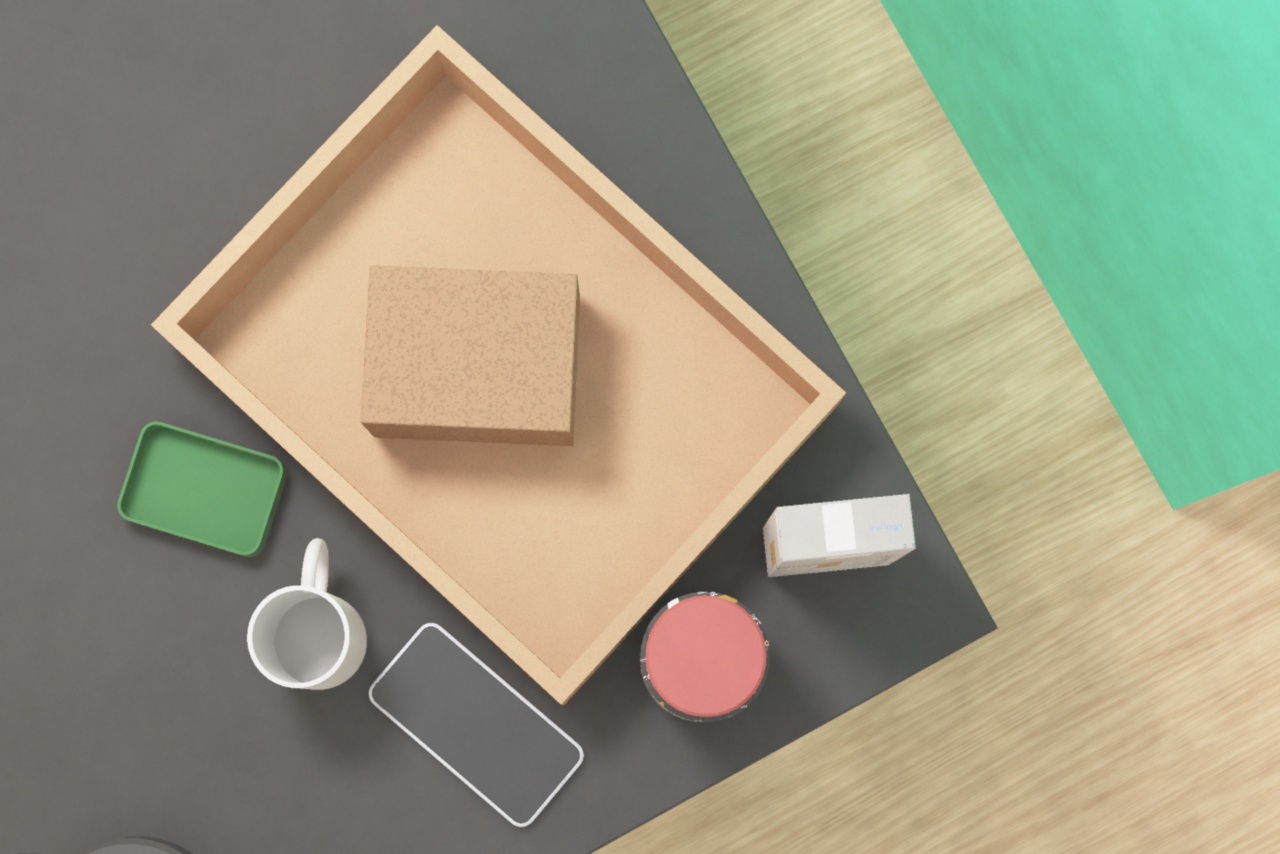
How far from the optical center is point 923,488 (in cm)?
247.4

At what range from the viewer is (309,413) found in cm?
175.1

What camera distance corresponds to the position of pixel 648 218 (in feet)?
5.57

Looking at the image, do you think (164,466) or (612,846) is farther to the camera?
(612,846)

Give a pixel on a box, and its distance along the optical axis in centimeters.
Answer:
(471, 355), 166.6 centimeters

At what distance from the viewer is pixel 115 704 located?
1728 mm

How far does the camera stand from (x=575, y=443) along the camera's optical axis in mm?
1749

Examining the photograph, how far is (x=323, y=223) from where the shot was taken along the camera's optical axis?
176.9 cm

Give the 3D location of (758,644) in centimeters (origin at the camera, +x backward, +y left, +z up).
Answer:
(-161.0, -8.1, -14.9)

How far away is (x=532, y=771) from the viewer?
5.624 feet

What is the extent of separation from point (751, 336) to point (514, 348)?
0.17 metres

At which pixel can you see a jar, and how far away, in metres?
(704, 657), 1.609 metres

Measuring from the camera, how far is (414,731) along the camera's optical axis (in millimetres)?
1718

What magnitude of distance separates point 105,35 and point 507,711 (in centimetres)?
59.7

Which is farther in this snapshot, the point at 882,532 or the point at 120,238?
the point at 120,238

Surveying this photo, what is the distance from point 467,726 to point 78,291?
1.438 ft

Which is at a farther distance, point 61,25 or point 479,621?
point 61,25

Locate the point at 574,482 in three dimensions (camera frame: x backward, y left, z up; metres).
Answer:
(-1.746, 0.049, -0.041)

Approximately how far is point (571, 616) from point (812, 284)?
85.3cm
